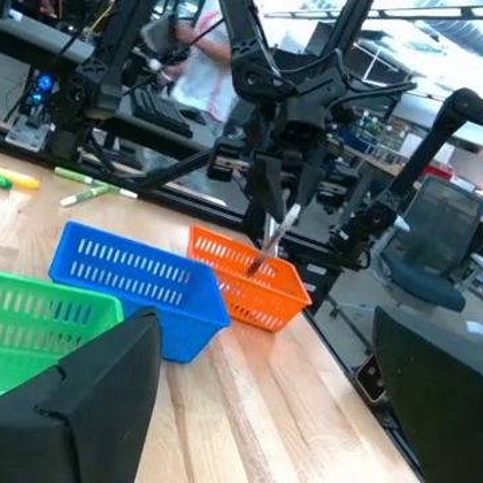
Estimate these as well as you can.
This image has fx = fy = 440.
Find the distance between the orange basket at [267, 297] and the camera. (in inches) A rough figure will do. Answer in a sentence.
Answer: Along the camera's viewing axis, the orange basket at [267, 297] is 19 inches out.
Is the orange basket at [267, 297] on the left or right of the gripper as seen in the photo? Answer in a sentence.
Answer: To center on the orange basket at [267, 297], the arm must translate right.
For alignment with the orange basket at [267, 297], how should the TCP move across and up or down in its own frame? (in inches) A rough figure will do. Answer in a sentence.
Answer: Aligning the claw with the orange basket at [267, 297] in gripper coordinates takes 1 inch right and 7 inches down.
